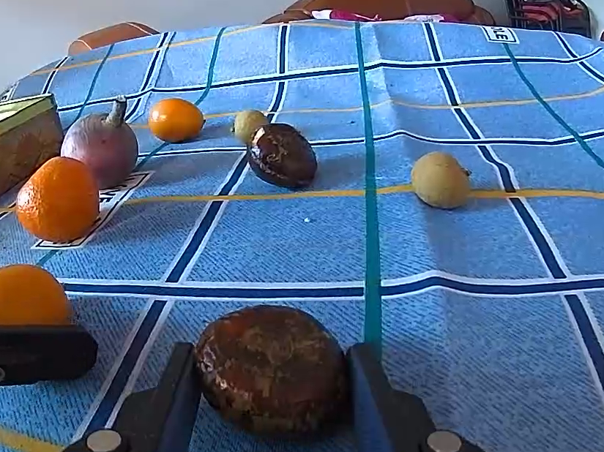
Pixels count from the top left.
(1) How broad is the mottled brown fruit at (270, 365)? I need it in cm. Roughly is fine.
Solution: Around 4 centimetres
